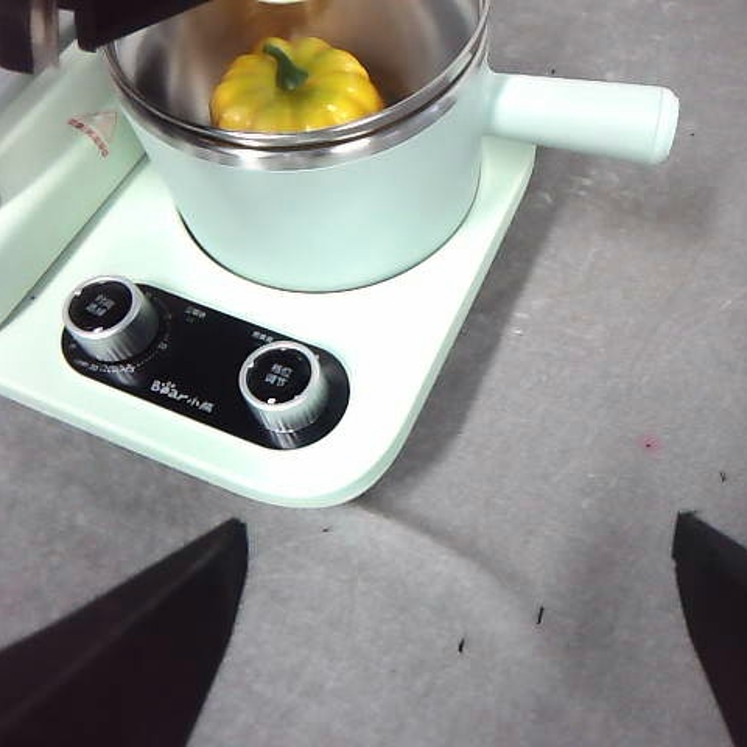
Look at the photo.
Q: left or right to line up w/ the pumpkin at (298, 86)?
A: Left.
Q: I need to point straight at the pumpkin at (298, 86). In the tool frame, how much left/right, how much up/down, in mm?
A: Left: 72 millimeters and up: 77 millimeters.
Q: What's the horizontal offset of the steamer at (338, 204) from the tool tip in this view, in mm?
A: Left: 48 millimeters.
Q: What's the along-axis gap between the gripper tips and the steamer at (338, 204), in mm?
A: 179 millimeters.
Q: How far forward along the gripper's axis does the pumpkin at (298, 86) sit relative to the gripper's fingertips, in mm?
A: 239 millimeters.
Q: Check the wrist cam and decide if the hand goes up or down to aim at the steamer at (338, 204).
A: Up.
